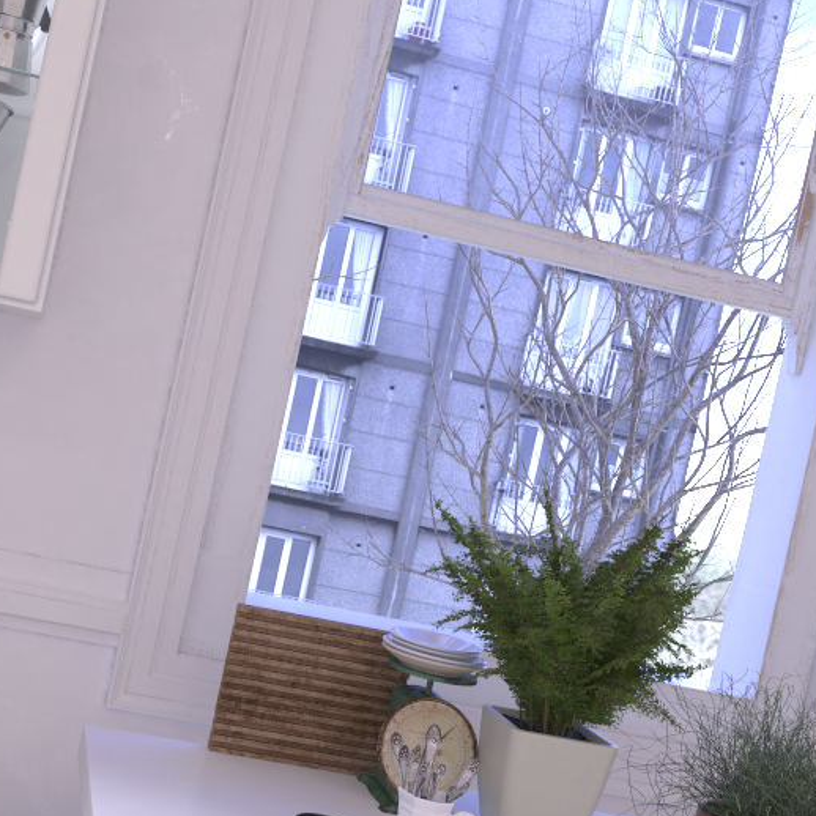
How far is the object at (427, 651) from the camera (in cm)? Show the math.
Endpoints: (382, 639), (484, 663)
Actual size ≈ 16.3 cm
Size in pixels = √((484 - 382)² + (663 - 639)²) = 105 px
Focal length ≈ 1400 px
Distance = focal length · actual size / size in pixels = 1400 · 16.3 / 105 = 217.3 cm
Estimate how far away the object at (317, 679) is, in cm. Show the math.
Endpoints: (221, 678), (389, 710)
Actual size ≈ 27.3 cm
Size in pixels = √((389 - 221)² + (710 - 678)²) = 171 px
Distance = focal length · actual size / size in pixels = 1400 · 27.3 / 171 = 223.5 cm
